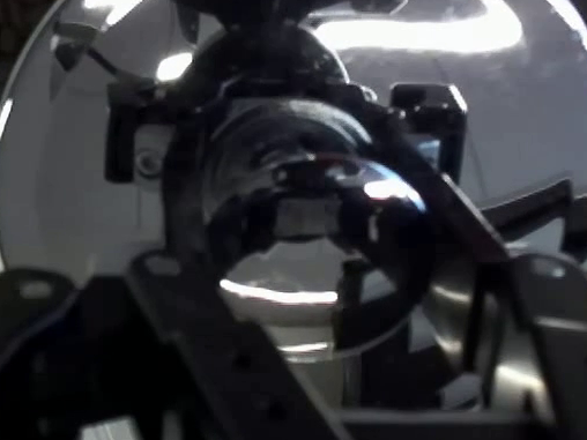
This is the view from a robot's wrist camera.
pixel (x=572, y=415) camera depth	9 cm.
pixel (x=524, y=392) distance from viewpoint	11 cm.
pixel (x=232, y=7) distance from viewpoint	17 cm.
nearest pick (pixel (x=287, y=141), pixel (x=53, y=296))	Pixel (x=53, y=296).
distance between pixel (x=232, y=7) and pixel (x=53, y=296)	8 cm.
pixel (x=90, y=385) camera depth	12 cm.
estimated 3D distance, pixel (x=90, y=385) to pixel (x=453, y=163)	10 cm.
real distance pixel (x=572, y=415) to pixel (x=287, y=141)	8 cm.
